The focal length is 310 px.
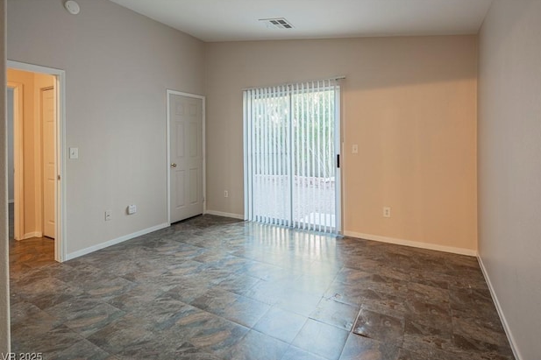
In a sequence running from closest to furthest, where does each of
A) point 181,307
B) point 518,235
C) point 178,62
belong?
point 518,235, point 181,307, point 178,62

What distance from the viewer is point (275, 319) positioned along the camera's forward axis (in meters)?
2.26

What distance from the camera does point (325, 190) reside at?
4.36m

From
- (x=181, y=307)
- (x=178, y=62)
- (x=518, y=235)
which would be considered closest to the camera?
(x=518, y=235)

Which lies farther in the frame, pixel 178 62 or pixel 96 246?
pixel 178 62

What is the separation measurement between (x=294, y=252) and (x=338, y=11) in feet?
8.81

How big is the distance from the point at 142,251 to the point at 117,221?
0.65m

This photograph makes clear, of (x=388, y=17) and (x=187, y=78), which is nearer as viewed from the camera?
(x=388, y=17)

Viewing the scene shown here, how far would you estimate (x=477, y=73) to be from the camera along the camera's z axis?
3.38 metres

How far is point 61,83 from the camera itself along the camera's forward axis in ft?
10.9

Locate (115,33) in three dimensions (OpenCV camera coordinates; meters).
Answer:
(-1.91, -1.81, 3.87)

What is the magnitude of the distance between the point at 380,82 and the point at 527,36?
2289 mm

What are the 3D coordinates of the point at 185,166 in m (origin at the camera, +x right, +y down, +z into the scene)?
(-1.40, -0.22, 5.13)

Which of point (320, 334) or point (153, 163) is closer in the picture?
point (320, 334)

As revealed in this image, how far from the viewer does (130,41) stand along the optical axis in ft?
13.3

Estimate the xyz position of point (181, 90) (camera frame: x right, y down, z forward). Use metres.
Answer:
(-1.40, -1.41, 4.93)

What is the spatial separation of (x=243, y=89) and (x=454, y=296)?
399 centimetres

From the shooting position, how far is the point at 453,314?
2287 mm

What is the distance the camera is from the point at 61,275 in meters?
3.03

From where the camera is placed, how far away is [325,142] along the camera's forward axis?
429 centimetres

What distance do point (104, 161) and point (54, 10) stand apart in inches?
64.6

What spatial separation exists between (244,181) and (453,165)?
301cm

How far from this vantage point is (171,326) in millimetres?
2179
